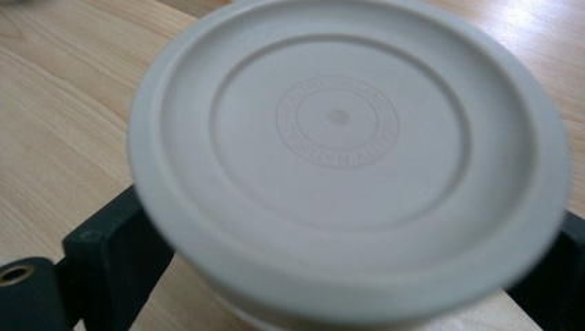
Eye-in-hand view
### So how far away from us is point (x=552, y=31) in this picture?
21.4 centimeters

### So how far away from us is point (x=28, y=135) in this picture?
16.2 centimeters

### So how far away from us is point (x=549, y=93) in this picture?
18.0 centimeters

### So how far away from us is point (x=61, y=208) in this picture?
13.8 centimeters

